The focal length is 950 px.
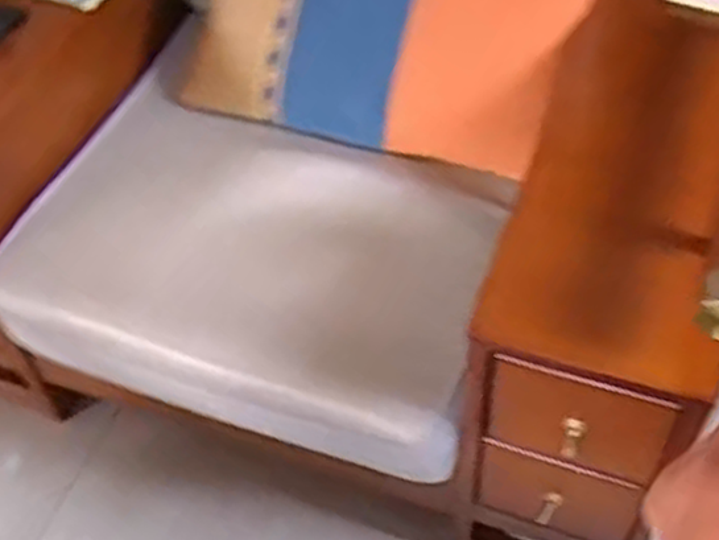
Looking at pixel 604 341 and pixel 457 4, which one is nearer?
pixel 604 341

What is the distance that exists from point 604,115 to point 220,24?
0.556m

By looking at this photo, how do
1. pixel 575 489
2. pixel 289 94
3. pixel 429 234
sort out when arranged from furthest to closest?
pixel 289 94
pixel 429 234
pixel 575 489

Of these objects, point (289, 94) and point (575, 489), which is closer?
point (575, 489)

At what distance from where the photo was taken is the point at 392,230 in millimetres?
1206

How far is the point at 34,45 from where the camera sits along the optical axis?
49.55 inches

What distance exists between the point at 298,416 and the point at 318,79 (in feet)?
1.628

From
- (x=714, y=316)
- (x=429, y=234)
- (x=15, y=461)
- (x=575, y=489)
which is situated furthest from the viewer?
(x=15, y=461)

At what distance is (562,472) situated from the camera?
42.32 inches

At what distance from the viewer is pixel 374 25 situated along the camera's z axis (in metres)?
1.342

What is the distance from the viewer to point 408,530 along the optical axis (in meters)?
1.348

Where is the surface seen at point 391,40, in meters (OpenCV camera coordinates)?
(0.045, -0.326, 1.352)

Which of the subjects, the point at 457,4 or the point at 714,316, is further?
the point at 457,4

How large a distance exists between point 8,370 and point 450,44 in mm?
832

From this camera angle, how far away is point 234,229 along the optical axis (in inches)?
46.97

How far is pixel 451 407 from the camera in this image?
1063 millimetres

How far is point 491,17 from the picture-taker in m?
1.308

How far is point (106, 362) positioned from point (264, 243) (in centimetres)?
25.2

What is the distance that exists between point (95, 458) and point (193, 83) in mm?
596

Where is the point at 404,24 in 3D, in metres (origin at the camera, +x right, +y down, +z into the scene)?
(0.063, -0.347, 1.345)

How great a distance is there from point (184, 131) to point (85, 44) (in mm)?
179

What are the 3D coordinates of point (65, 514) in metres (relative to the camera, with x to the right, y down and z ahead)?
(-0.446, 0.370, 1.436)

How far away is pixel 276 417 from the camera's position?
1142 mm
